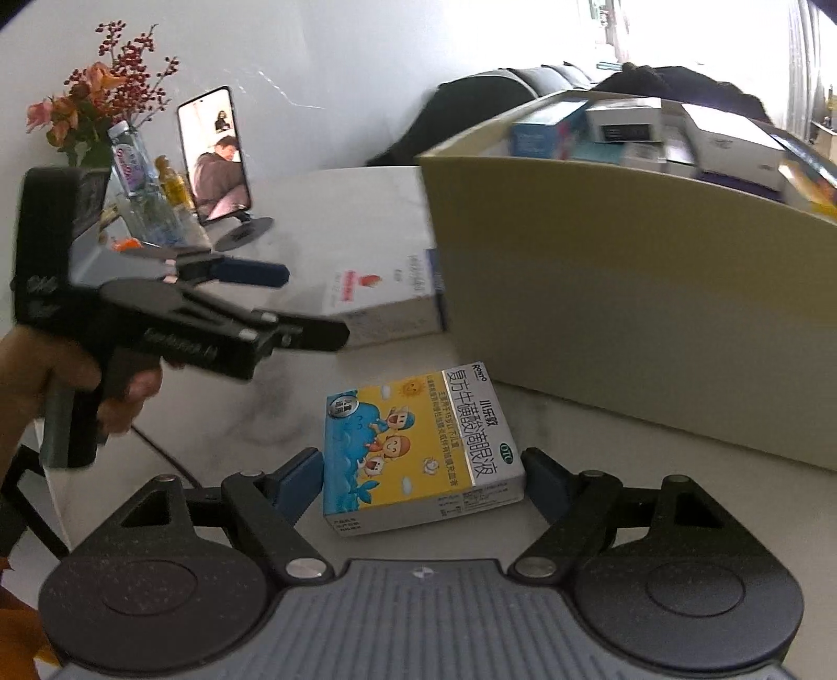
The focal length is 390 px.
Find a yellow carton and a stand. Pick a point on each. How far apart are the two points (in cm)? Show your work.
Yellow carton: at (418, 445), depth: about 13.9 cm
Stand: at (246, 234), depth: about 44.8 cm
Difference in the image plane: about 29.7 cm
Depth difference = 44.8 - 13.9 = 30.9 cm
Straight-line distance = sqrt(difference in the image plane^2 + depth difference^2) = sqrt(29.7^2 + 30.9^2) = 42.9 cm
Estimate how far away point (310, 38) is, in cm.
69.3
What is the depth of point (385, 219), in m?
0.388
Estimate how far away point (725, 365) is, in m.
0.119
